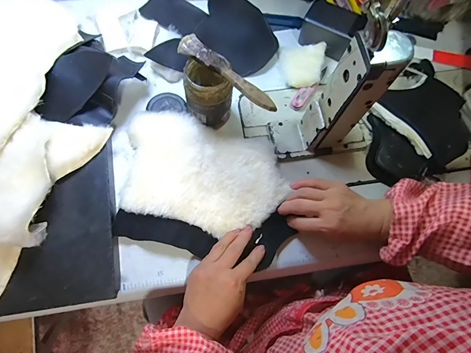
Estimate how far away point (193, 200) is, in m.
0.381
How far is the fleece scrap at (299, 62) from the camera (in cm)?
46.6
